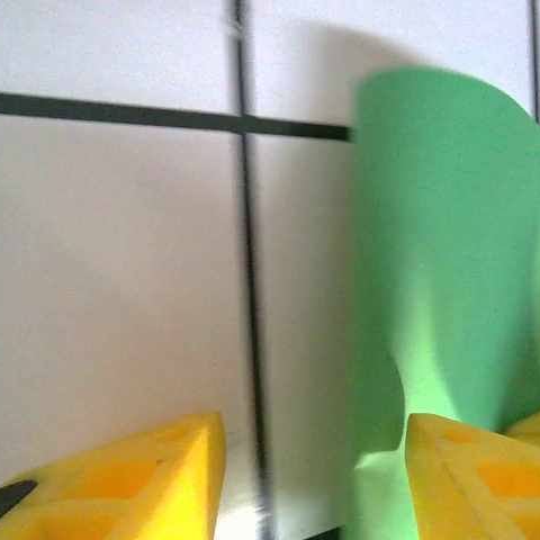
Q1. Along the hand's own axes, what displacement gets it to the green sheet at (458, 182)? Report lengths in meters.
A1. 0.04 meters to the right, then 0.04 meters up, then 0.05 meters forward

